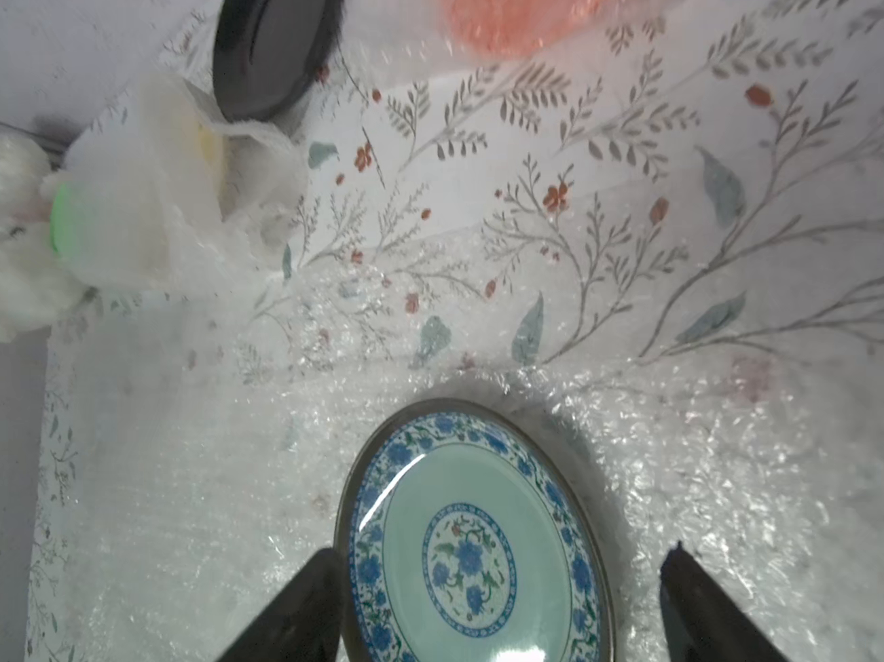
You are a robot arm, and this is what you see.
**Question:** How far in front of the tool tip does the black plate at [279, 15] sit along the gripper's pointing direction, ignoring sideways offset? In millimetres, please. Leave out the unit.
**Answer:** 360

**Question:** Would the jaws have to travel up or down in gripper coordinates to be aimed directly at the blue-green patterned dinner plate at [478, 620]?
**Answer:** down

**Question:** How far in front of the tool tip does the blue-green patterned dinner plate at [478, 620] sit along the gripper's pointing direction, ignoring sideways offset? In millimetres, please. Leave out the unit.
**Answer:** 72

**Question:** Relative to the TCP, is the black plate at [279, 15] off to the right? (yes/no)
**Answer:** no

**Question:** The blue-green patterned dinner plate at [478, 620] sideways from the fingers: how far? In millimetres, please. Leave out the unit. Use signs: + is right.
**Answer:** -12

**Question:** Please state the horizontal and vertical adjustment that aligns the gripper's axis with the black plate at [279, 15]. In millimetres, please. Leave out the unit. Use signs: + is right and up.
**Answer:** [-180, 130]

